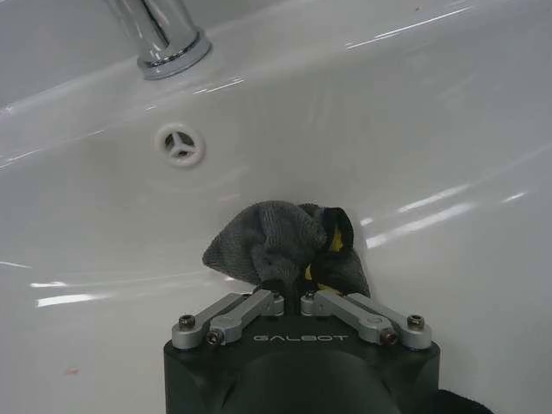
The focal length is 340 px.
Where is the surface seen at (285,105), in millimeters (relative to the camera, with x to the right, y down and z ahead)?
(6, -63, 211)

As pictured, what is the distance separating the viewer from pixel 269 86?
20.7 centimetres

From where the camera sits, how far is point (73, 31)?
10.14 inches

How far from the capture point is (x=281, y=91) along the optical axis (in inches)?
8.19

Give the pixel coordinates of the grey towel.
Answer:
[282,246]

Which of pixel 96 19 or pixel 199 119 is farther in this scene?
pixel 96 19

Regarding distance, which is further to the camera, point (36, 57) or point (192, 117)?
point (36, 57)

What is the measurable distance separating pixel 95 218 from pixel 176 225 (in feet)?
0.208

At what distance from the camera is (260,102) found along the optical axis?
8.32 inches

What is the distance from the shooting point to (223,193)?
24.1 centimetres

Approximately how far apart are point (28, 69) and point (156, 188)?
0.507 feet

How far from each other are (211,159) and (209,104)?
3.7 centimetres

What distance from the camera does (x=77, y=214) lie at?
0.837 feet

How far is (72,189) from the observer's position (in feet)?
0.804

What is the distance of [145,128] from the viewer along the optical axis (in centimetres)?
22.2

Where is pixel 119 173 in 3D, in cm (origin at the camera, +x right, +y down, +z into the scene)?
(-11.0, -2.4, 23.8)

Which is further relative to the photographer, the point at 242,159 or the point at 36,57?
the point at 36,57

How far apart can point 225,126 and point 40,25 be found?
17.3 cm
